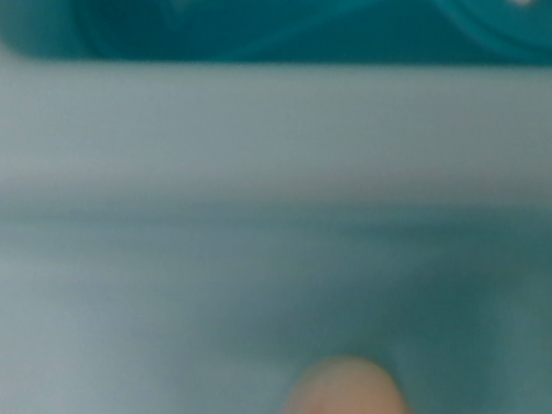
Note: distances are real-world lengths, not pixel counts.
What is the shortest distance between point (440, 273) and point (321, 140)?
6.8 cm

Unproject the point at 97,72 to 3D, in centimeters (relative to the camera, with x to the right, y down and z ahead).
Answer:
(-2.1, -1.6, 12.5)

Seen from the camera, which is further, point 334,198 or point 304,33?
point 304,33

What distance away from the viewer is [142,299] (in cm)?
18.7

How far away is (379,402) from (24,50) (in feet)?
0.211

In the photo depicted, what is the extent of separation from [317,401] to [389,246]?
44mm

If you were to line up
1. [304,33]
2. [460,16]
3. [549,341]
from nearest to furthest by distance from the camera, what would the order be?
[460,16]
[304,33]
[549,341]

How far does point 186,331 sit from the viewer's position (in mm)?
187

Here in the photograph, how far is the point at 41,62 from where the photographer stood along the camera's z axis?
127 millimetres

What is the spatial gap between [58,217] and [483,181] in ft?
0.283

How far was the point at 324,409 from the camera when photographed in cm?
14.2

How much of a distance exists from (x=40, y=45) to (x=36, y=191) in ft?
0.072

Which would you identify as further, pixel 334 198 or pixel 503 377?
pixel 503 377

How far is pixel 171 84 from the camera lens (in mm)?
125

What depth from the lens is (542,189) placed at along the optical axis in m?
0.126

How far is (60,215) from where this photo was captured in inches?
7.20

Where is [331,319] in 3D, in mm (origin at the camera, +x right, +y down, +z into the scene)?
(10, 20, 187)

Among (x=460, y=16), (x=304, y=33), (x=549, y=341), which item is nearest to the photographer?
(x=460, y=16)

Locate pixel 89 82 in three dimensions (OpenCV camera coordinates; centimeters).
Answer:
(-2.2, -1.5, 12.5)

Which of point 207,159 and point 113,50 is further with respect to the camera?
point 113,50

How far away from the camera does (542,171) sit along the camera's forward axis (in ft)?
0.411

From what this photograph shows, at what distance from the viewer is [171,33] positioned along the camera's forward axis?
15.9cm
